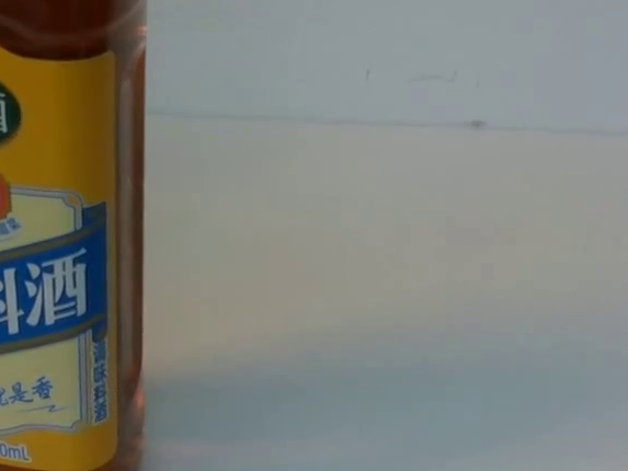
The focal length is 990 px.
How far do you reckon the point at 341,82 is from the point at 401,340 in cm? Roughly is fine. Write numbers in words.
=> twenty-two centimetres
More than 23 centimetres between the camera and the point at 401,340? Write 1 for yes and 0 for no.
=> 1
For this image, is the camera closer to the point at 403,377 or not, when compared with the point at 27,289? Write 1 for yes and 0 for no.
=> 0
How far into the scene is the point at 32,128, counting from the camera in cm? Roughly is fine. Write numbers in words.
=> twenty-three centimetres
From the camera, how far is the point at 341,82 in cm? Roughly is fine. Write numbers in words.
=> sixty centimetres
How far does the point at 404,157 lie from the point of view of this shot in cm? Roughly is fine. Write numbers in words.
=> fifty-eight centimetres
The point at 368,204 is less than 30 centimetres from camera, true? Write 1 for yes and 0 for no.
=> 0
